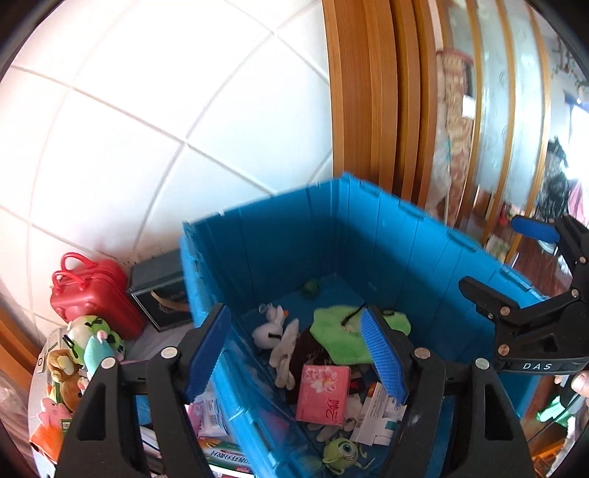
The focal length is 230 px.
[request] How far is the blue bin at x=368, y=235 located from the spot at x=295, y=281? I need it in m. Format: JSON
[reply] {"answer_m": 0.240}
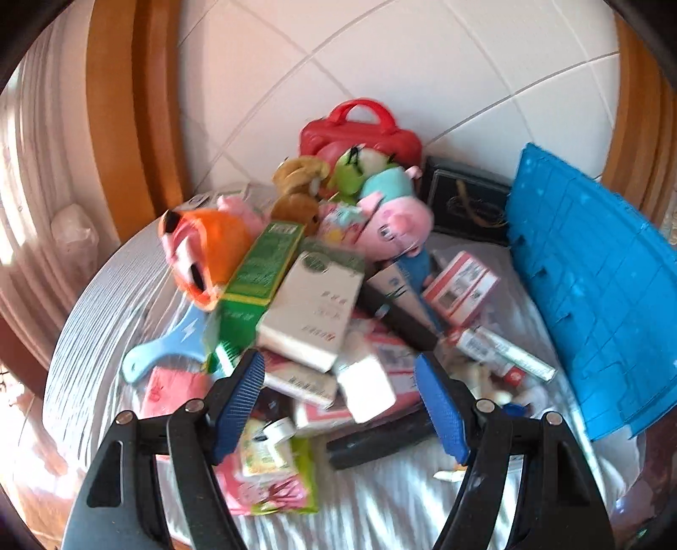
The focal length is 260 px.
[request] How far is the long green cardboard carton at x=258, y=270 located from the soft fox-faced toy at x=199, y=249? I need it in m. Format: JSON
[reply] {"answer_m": 0.071}
